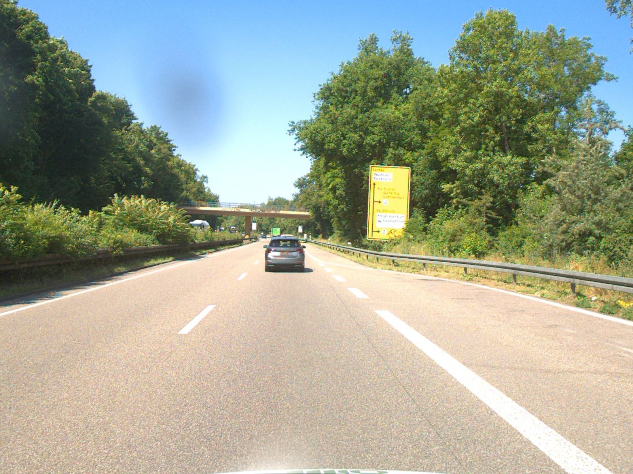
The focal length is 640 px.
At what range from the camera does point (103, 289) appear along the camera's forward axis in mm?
17036

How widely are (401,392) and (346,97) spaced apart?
47.4 metres

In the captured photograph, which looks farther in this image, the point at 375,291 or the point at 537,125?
the point at 537,125

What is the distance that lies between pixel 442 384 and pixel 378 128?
43021 millimetres

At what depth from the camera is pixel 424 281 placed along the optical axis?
22.1 metres

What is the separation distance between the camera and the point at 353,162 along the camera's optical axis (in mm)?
53284

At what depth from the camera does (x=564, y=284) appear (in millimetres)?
18599

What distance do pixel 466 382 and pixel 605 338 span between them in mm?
4427

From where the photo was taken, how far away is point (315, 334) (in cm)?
990

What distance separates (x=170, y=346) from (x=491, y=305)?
8.55m

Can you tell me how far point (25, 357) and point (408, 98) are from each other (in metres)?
47.6

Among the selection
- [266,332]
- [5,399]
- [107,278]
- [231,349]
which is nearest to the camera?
[5,399]

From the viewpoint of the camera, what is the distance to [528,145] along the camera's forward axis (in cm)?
3994

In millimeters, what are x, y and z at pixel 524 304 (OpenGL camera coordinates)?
(4882, -1512, -15081)

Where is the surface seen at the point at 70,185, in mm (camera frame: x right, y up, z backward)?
(-26450, 5324, -68001)

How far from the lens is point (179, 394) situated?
6143mm

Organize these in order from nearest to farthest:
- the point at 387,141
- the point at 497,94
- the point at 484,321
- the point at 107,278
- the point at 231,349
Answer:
the point at 231,349, the point at 484,321, the point at 107,278, the point at 497,94, the point at 387,141

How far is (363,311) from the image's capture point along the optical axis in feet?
42.9

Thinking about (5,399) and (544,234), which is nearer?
(5,399)

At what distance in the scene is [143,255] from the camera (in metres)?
31.3

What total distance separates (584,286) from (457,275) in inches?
289

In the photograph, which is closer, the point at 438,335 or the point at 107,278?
the point at 438,335

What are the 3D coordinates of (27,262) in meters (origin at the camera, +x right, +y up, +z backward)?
(-7.62, -0.63, -16.67)
